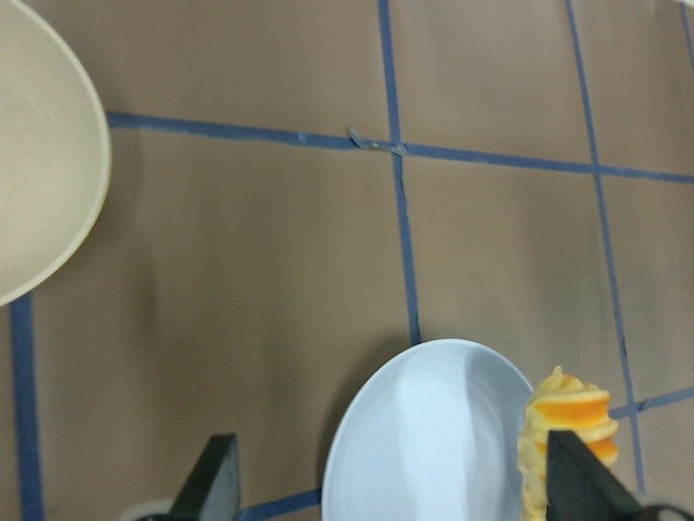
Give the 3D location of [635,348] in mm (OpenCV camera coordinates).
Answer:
(283, 85, 496)

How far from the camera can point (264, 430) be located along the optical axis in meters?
0.31

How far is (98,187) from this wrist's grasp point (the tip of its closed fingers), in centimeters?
16.4

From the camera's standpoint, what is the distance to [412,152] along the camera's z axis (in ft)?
1.29

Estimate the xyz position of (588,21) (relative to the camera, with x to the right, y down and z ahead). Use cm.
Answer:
(25.0, -25.3, 52.6)

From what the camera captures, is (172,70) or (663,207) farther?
(663,207)

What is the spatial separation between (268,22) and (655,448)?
0.52m

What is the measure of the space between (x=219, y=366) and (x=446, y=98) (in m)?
0.28

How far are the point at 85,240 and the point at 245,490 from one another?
6.77 inches

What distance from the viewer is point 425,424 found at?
36.6 cm

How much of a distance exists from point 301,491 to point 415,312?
5.73 inches

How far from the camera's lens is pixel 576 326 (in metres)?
0.46

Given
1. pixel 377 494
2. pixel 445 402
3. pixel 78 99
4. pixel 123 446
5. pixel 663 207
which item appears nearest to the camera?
pixel 78 99

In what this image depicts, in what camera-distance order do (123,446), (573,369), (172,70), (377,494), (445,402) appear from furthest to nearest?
1. (573,369)
2. (445,402)
3. (377,494)
4. (172,70)
5. (123,446)

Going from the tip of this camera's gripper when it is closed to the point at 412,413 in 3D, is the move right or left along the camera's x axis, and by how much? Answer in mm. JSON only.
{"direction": "right", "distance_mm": 33}

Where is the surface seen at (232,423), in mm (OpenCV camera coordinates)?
(-71, 97, 303)

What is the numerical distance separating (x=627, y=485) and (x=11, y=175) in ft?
1.78

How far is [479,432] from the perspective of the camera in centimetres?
38.8

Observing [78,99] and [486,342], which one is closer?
[78,99]

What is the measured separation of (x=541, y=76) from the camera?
479 millimetres

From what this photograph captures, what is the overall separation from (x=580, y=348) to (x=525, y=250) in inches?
4.24

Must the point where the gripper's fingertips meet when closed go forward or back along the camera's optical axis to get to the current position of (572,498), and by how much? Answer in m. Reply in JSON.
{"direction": "back", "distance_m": 0.032}

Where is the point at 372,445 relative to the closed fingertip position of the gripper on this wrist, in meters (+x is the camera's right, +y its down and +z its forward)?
(0.003, 0.067, 0.183)

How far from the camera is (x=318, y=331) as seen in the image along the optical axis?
0.34 m

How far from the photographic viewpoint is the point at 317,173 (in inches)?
13.74

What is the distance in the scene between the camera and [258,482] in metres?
0.31

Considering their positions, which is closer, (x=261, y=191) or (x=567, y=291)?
(x=261, y=191)
